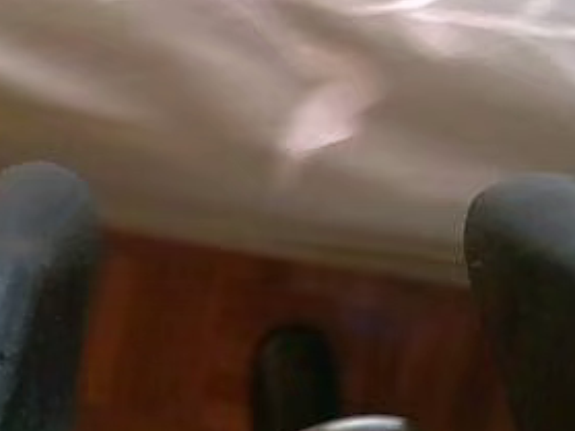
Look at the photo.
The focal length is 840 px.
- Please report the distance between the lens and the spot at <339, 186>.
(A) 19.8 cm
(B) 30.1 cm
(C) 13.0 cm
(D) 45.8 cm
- (B) 30.1 cm
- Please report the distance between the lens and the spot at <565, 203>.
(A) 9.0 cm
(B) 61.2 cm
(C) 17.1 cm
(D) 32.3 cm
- (A) 9.0 cm
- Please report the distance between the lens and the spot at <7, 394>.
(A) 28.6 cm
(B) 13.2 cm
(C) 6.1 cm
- (C) 6.1 cm
